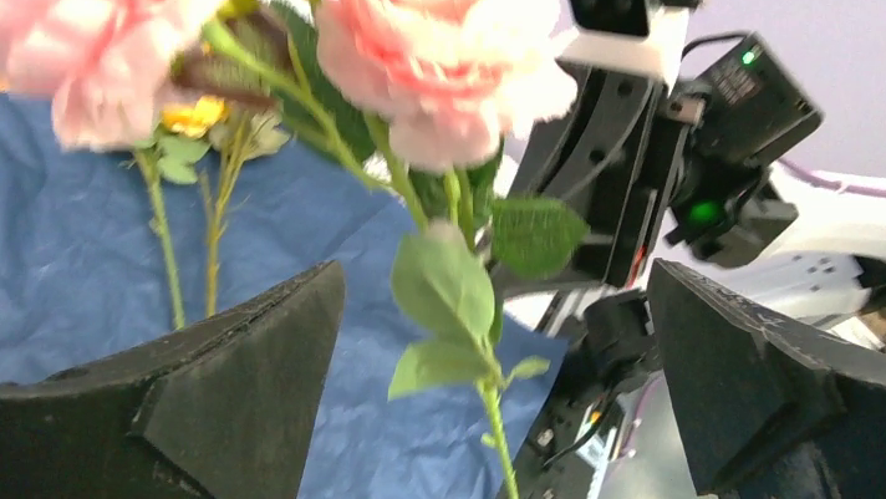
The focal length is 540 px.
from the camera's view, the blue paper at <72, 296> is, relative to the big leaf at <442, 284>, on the left.
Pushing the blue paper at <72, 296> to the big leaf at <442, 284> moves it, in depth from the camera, closer
